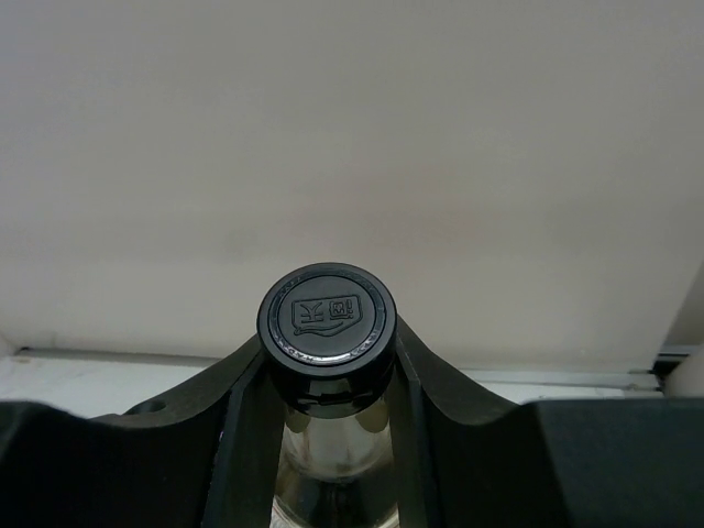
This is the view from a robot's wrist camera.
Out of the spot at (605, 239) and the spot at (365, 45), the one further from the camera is the spot at (605, 239).
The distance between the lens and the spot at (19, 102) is forty-nine centimetres.
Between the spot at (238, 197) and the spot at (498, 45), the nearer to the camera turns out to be the spot at (498, 45).
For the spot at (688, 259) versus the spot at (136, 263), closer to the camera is the spot at (688, 259).
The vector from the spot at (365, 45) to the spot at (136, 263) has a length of forty-six centimetres.
